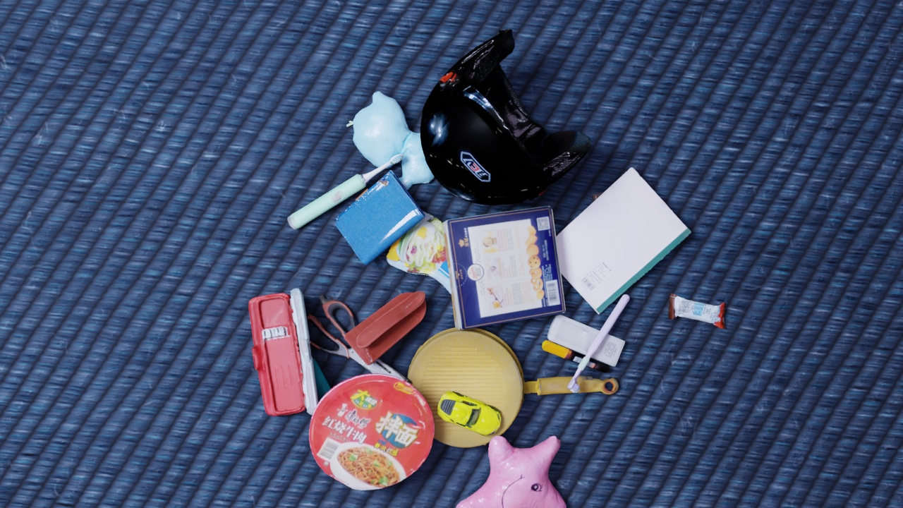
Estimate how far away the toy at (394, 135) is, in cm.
109.5
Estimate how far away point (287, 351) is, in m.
1.018
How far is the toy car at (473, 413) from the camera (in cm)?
103.2
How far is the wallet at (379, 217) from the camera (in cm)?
107.5
